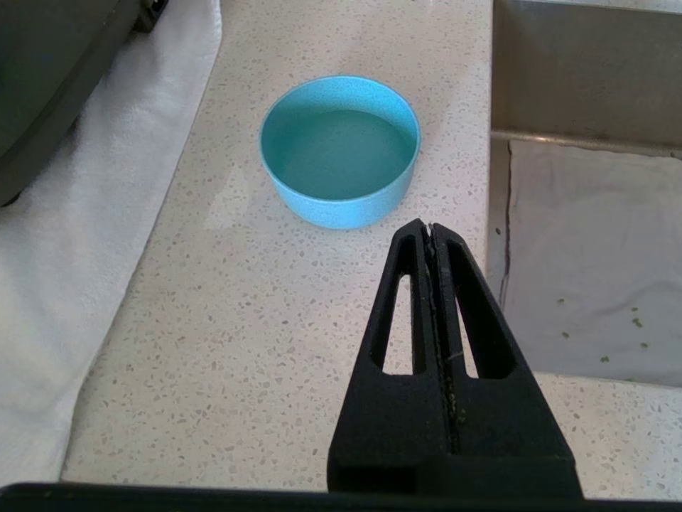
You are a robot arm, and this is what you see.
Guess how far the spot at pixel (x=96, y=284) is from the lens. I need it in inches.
13.3 inches

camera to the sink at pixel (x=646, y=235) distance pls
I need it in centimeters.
42.4 centimeters

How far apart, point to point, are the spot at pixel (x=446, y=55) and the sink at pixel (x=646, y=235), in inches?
10.4 inches

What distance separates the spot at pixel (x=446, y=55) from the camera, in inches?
17.0 inches

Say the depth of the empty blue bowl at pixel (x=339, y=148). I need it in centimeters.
36.1 centimeters

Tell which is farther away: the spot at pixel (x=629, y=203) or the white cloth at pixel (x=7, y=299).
the spot at pixel (x=629, y=203)

